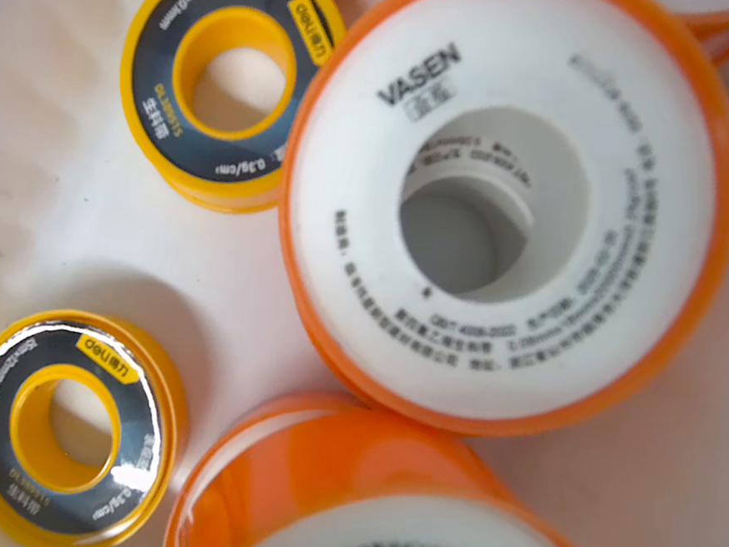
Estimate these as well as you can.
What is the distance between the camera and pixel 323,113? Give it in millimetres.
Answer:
I'd estimate 98 mm.
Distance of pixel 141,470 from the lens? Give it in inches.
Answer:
4.8 in from the camera.
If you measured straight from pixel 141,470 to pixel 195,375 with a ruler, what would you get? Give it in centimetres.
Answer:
About 2.8 cm apart.
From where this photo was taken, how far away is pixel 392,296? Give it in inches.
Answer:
Depth: 4.0 in.
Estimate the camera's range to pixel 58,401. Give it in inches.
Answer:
The depth is 5.1 in.
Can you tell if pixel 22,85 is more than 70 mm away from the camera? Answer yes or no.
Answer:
Yes.
